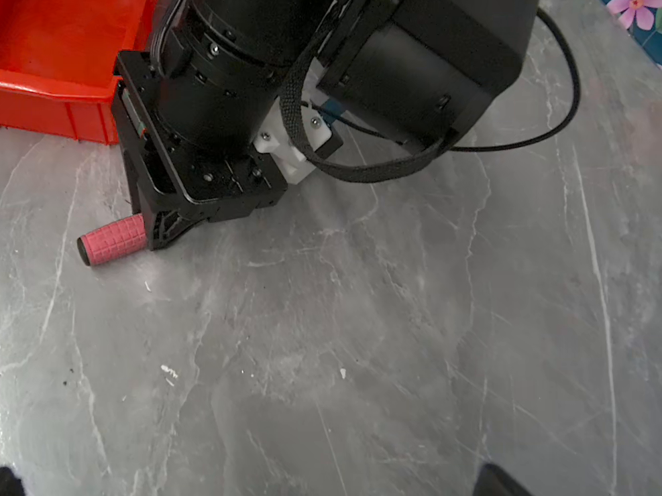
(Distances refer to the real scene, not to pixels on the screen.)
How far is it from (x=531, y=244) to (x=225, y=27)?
0.336 meters

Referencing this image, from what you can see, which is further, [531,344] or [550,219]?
[550,219]

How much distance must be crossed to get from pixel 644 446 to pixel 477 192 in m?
0.206

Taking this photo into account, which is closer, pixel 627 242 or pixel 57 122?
pixel 57 122

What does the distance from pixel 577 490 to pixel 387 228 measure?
206 millimetres

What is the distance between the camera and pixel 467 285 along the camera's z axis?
1.292ft

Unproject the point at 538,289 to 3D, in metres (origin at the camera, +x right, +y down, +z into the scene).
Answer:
(0.159, 0.030, 0.418)

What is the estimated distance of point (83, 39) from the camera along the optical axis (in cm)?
34.2

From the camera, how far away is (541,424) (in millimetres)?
366

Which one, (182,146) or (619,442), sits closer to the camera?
(182,146)

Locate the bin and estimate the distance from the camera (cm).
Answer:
[58, 3], 34.8 cm

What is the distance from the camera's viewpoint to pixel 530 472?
0.348 m

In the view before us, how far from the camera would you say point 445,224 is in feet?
1.350

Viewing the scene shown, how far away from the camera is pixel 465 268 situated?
40.0 cm

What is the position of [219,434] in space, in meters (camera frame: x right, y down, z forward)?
(-0.070, 0.109, 0.276)

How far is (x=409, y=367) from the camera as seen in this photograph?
1.134 ft

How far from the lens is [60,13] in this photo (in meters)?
0.345

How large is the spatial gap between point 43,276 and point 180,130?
142mm
